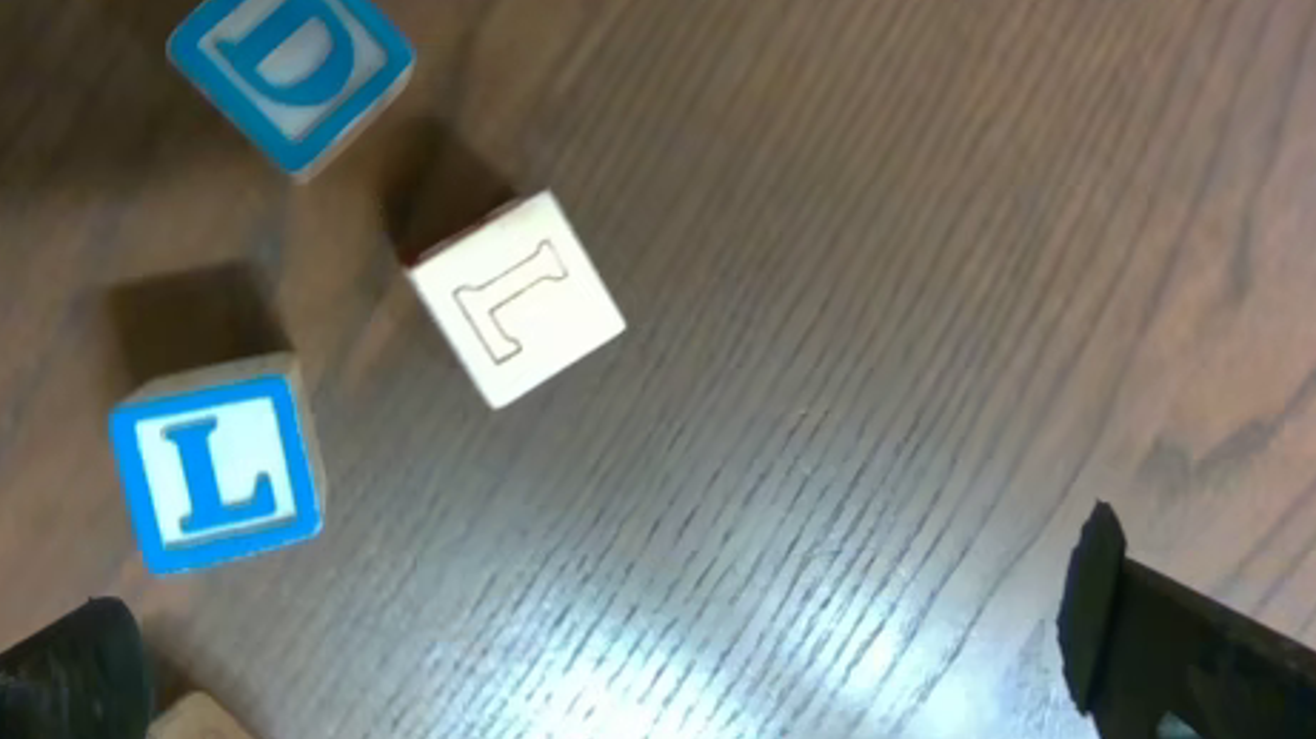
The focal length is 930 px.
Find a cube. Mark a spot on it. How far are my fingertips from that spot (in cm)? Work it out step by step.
Where the fingertips would meet: at (588, 669), depth ≈ 9.5 cm
Cube: at (506, 281), depth ≈ 17.0 cm
Ahead = object depth − fingertip depth = 17.0 − 9.5 = 7.5 cm
Right of the fingertips ≈ -1.5 cm
Down from the fingertips ≈ -4.4 cm
Distance = √(ahead² + right² + down²) = √(7.5² + (-1.5)² + (-4.4)²) = 8.8 cm
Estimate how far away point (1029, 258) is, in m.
0.231
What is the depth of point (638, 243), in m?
0.208
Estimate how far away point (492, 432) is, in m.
0.204
